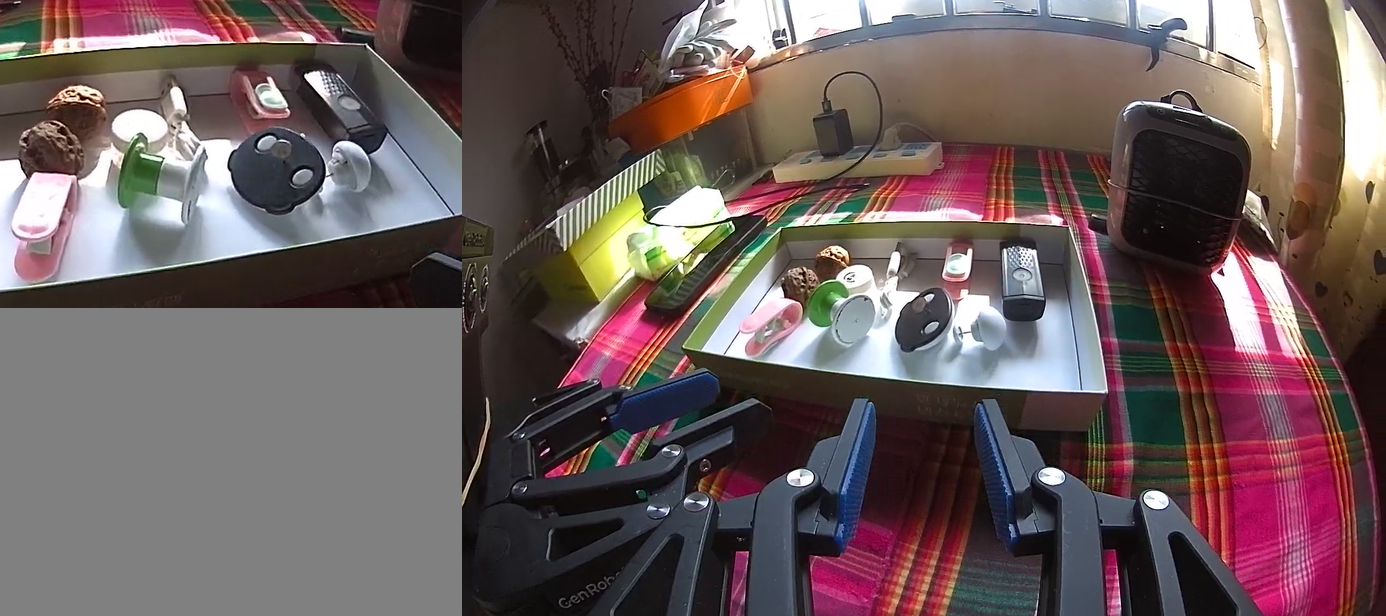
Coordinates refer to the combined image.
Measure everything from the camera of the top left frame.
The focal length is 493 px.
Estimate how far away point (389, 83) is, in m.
0.28
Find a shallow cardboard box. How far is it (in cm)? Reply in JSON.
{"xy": [443, 235], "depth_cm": 19.5}
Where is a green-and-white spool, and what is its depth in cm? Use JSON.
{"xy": [163, 179], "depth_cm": 20.0}
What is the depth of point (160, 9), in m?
0.38
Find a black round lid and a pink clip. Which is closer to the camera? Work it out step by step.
Black round lid: pixel (277, 163), depth ≈ 22.6 cm
Pink clip: pixel (46, 224), depth ≈ 17.3 cm
Compare the depths: 17.3 < 22.6
Closer to the camera: pink clip
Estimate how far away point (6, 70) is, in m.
0.24
